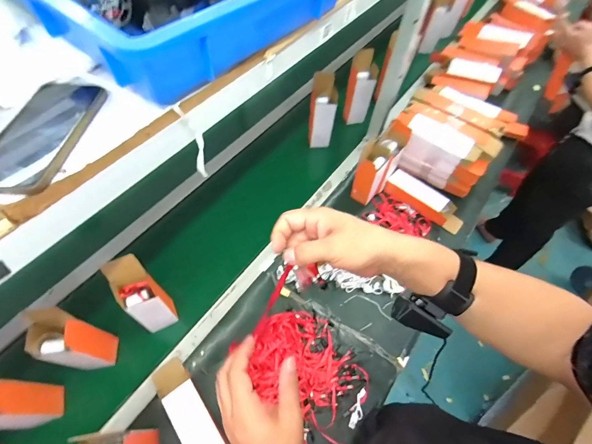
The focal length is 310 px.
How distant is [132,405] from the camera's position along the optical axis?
64.2 cm

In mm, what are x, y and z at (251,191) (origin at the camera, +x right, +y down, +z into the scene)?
(-177, -122, 1263)

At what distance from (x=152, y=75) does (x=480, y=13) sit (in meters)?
2.04

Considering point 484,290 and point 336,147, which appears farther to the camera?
point 336,147

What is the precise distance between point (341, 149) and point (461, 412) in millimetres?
1230

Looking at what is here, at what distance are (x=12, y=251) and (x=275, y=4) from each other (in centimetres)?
38.7

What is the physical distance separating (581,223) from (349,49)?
153.3cm

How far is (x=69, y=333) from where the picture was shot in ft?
1.83

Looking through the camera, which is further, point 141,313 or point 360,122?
point 360,122

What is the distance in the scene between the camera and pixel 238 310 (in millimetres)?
754

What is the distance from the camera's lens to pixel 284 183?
1272 mm

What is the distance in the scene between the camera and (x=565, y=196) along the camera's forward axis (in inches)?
46.40

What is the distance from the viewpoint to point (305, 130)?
1.18m

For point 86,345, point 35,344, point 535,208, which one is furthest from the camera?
point 535,208

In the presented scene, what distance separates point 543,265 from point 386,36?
141.9 cm

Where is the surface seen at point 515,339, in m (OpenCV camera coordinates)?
(0.236, 0.126, 0.339)

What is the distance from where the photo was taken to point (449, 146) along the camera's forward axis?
2.815ft

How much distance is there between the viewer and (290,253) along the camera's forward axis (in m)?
0.34

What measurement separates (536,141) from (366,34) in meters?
1.21

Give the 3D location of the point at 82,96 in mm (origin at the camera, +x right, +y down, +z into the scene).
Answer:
(-242, -142, 356)

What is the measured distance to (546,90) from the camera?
125.9 centimetres

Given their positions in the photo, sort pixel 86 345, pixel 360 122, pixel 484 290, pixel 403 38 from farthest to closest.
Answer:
pixel 360 122, pixel 403 38, pixel 86 345, pixel 484 290

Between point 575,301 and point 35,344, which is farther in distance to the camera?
point 35,344
